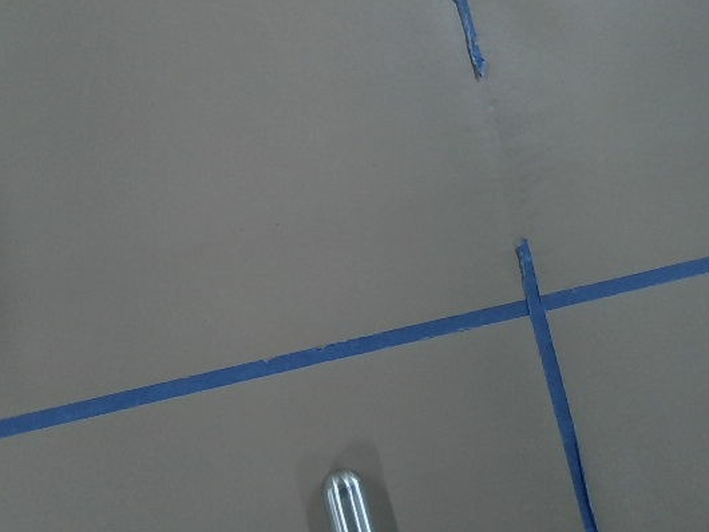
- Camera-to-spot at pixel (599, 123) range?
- 0.402 meters.
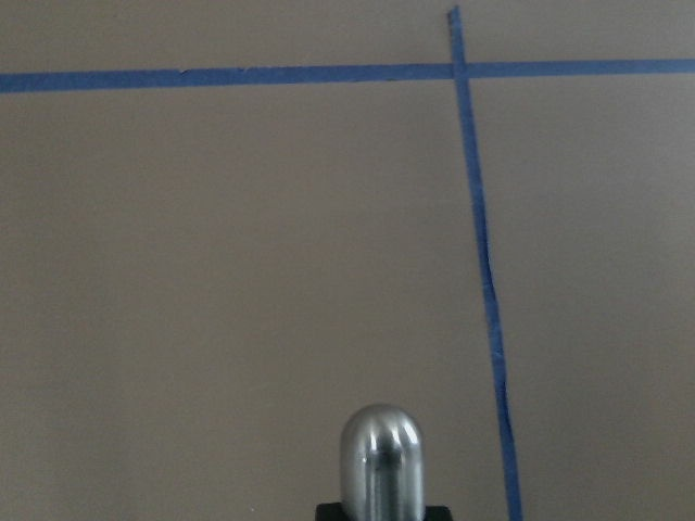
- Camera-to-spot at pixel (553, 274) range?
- 0.353 meters.
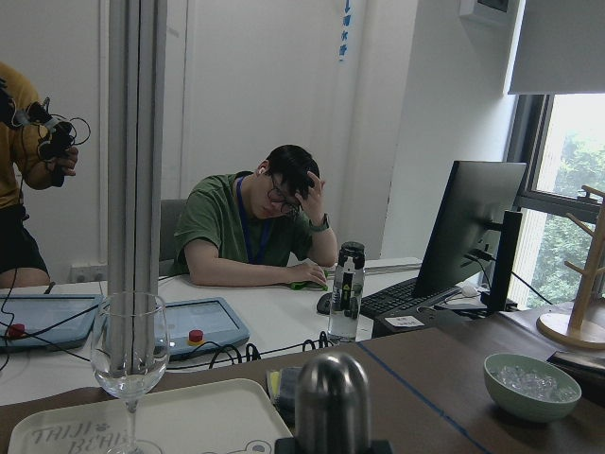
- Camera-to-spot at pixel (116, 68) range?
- 0.511 meters.
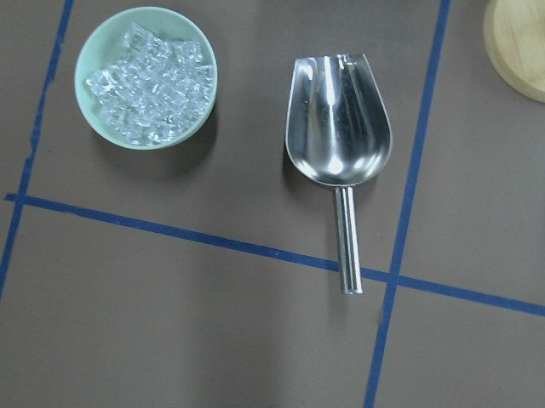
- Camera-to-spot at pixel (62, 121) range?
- 0.427 meters.
